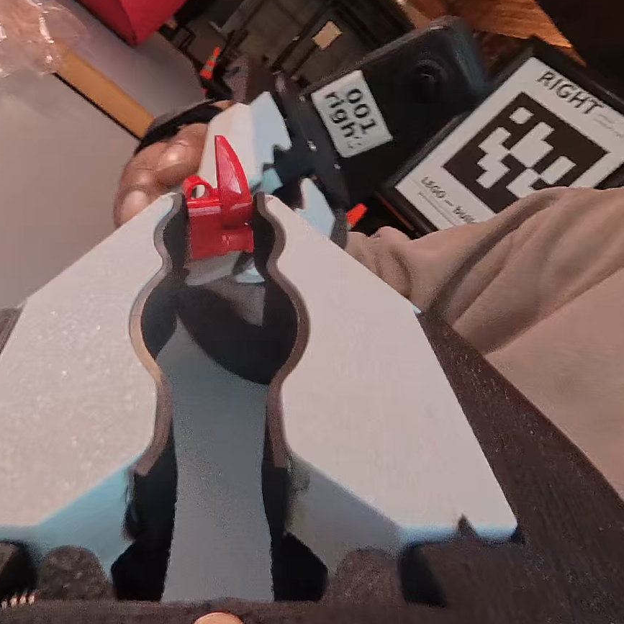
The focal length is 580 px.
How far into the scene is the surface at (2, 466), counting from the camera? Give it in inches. approx. 2.6 inches
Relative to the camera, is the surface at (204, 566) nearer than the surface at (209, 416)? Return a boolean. true
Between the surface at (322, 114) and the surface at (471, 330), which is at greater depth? the surface at (471, 330)
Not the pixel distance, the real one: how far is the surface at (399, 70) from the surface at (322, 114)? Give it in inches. approx. 1.8 inches
